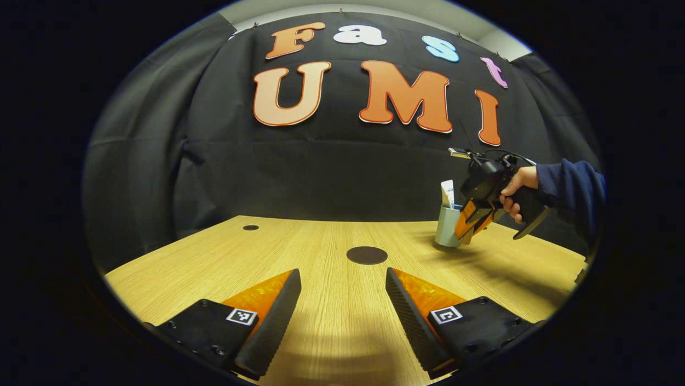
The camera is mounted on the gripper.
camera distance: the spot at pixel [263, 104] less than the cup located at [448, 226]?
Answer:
nope
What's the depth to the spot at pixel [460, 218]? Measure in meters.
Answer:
about 0.333 m
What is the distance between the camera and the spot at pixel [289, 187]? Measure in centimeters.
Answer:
about 64.1 cm
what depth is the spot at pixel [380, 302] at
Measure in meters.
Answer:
about 0.216 m
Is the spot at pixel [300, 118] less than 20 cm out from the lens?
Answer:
nope
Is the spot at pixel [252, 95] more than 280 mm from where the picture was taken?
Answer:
yep
